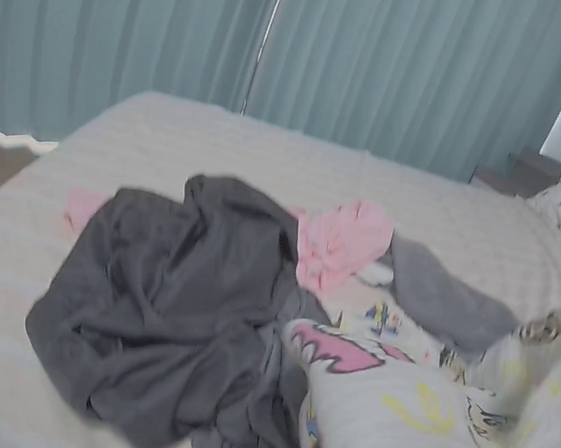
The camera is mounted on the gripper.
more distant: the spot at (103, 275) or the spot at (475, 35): the spot at (475, 35)
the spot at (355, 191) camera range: 2.8 ft
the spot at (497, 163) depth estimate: 5.6 ft
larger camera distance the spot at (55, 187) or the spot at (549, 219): the spot at (549, 219)
